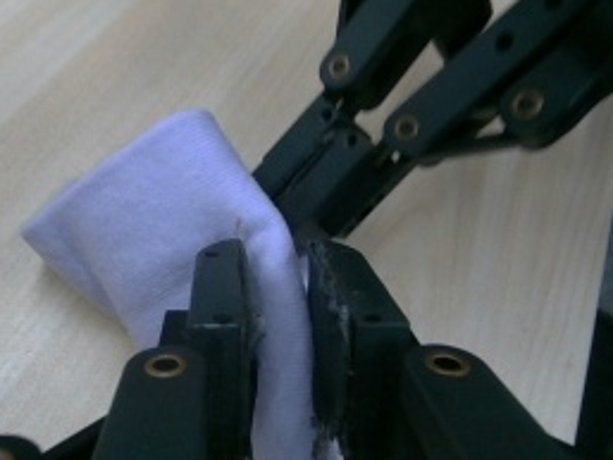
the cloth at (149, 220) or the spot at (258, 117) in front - the cloth at (149, 220)
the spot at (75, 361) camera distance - 12.3 centimeters
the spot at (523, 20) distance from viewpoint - 10.2 centimeters
